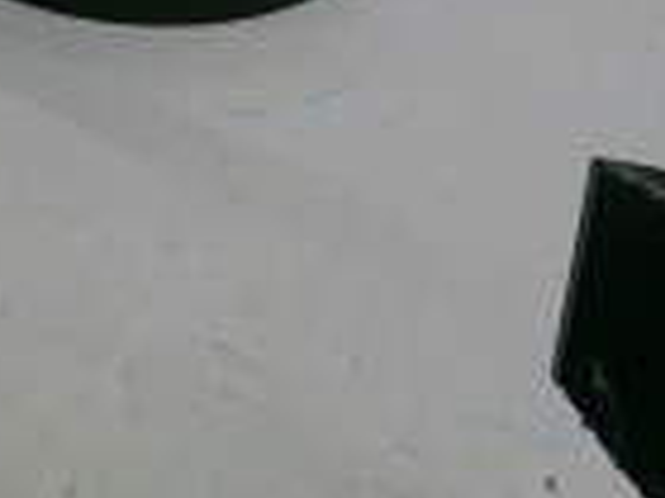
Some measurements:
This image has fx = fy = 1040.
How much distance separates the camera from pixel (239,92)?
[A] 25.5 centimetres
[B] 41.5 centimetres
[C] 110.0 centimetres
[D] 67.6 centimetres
[A] 25.5 centimetres
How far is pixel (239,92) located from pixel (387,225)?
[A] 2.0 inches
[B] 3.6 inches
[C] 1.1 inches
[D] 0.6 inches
[A] 2.0 inches
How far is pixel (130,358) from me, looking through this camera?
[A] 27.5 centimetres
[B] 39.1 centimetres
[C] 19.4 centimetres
[C] 19.4 centimetres
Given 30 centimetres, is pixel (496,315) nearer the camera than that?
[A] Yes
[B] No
[A] Yes
